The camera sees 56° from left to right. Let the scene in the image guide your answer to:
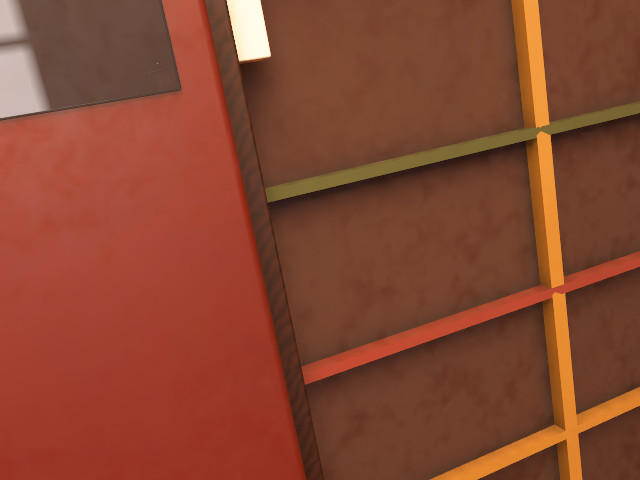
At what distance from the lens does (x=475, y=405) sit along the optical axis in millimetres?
1141

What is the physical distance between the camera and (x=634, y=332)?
1.270 m

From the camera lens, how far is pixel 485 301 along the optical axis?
3.652 feet

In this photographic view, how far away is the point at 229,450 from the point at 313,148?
46.2 cm

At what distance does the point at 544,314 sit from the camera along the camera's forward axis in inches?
45.67

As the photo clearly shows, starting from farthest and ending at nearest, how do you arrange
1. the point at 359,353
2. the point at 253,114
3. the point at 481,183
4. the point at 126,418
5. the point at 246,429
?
the point at 481,183 > the point at 359,353 > the point at 253,114 > the point at 246,429 > the point at 126,418

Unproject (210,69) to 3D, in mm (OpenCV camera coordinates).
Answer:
(-123, -191, 675)

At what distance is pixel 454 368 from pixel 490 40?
0.587 metres

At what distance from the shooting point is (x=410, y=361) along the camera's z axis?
1072 mm

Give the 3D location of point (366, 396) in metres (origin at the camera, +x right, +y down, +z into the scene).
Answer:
(0.081, 0.273, 1.048)

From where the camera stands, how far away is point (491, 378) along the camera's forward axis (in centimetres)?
114.5

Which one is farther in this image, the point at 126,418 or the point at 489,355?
the point at 489,355

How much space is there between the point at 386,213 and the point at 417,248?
0.291 ft

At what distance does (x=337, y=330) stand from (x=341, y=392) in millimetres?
111

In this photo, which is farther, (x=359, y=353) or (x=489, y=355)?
(x=489, y=355)

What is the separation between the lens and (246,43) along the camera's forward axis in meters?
0.802

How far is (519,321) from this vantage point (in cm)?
115.0

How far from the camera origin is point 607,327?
1.238 m

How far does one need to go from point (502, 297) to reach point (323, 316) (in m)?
0.362

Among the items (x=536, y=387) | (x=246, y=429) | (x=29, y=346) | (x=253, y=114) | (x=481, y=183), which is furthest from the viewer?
(x=536, y=387)

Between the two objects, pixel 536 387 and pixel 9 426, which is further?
pixel 536 387

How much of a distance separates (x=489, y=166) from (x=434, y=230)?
0.155 meters

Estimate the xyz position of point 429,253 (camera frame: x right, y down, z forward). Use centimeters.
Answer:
(19.2, 2.4, 105.3)
